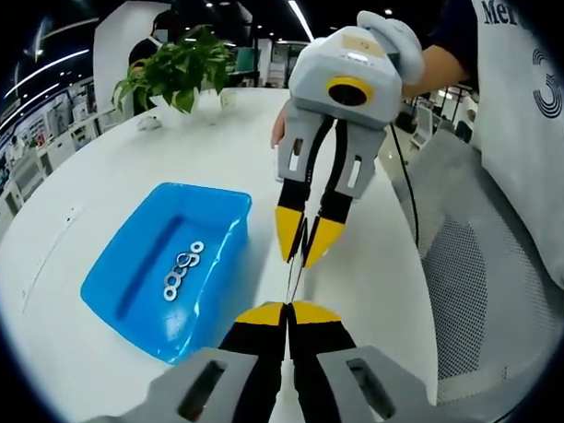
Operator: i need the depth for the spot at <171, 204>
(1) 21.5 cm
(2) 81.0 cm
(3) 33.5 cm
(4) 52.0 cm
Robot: 1
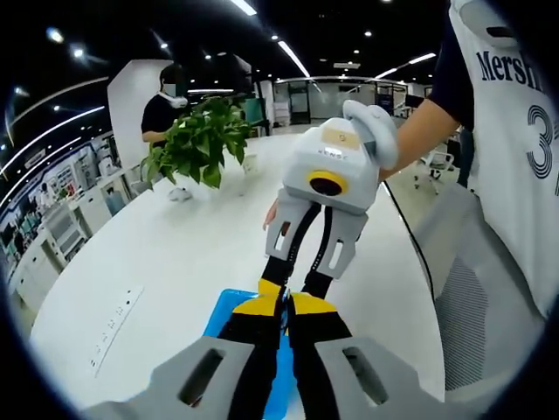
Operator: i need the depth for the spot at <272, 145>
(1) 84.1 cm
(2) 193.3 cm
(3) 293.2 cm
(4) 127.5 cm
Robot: 4
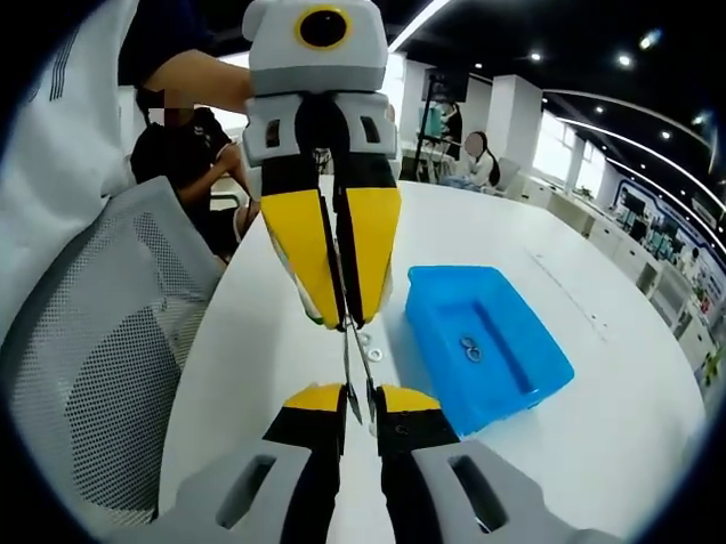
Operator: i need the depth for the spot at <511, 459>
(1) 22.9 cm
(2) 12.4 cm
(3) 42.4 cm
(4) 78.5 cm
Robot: 2
